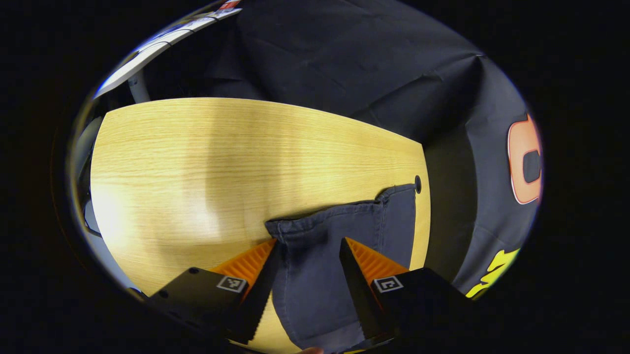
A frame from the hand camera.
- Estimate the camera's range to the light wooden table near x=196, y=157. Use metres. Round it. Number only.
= 0.12
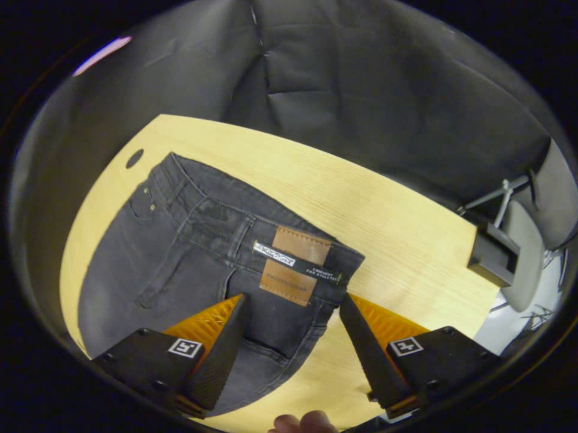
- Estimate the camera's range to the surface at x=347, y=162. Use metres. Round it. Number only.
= 0.21
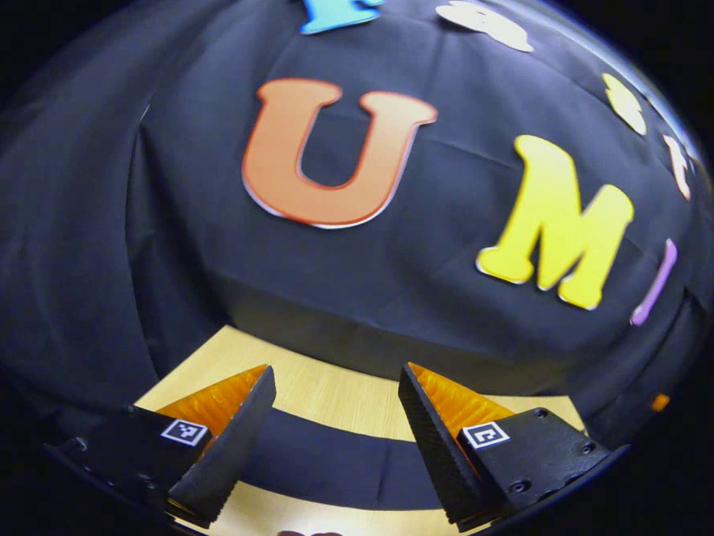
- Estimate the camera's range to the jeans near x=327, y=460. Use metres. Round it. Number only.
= 0.31
